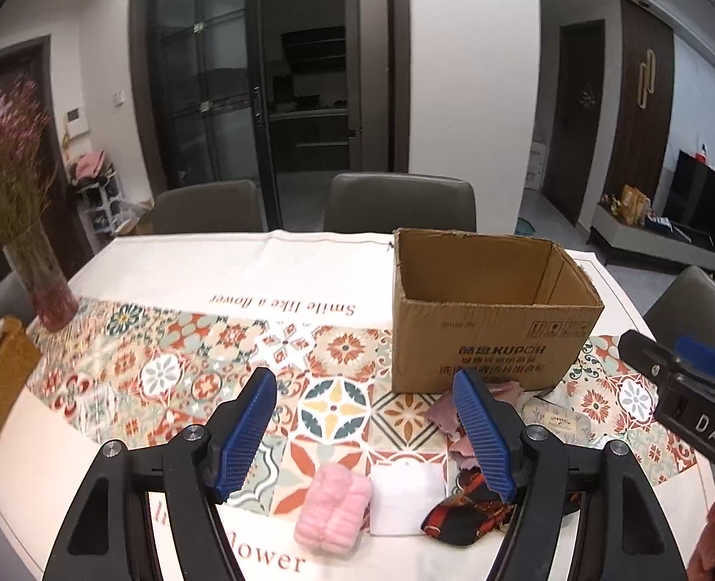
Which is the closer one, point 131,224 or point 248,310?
point 248,310

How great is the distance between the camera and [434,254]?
1.322ft

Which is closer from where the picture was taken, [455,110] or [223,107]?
[455,110]

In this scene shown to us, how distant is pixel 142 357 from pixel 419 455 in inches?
17.76

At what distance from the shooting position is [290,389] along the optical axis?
1.249 ft

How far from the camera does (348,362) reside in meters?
0.415

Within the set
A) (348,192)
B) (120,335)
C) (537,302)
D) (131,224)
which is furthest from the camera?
(131,224)

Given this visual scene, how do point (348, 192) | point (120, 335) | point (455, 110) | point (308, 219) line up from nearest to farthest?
point (120, 335), point (348, 192), point (455, 110), point (308, 219)

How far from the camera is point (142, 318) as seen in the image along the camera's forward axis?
494 millimetres

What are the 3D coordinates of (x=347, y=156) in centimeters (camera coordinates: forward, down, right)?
(321.7, -150.3, -11.8)

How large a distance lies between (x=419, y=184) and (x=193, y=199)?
62.0cm

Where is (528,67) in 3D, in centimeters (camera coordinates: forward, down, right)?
(95.9, -101.7, 76.8)

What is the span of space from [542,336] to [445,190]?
1.698 ft

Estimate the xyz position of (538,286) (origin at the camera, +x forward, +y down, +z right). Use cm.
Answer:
(41.4, -0.6, 27.6)

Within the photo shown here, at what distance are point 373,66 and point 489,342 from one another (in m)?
1.492

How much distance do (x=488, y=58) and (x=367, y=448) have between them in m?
1.488

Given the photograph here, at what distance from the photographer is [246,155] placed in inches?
60.87

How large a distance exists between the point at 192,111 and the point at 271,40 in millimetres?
2166

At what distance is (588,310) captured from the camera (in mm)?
256

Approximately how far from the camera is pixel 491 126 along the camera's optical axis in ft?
3.891

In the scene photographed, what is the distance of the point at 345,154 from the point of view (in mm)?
3211

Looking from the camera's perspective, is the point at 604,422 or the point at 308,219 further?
the point at 308,219

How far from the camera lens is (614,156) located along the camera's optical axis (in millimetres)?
1670
